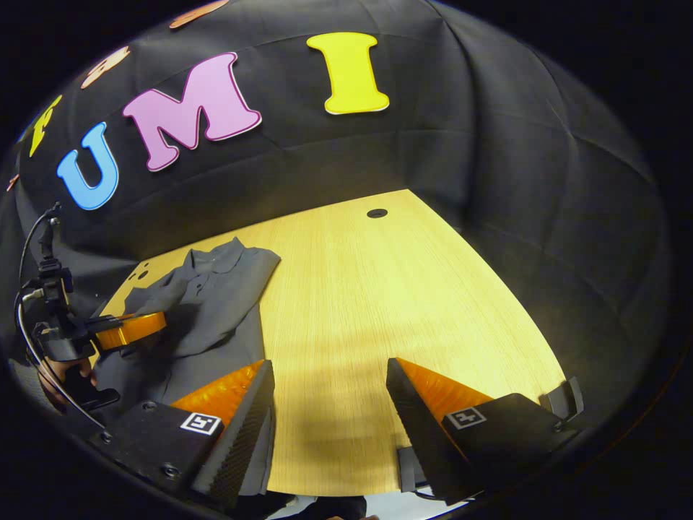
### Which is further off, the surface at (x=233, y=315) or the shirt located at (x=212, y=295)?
The shirt located at (x=212, y=295).

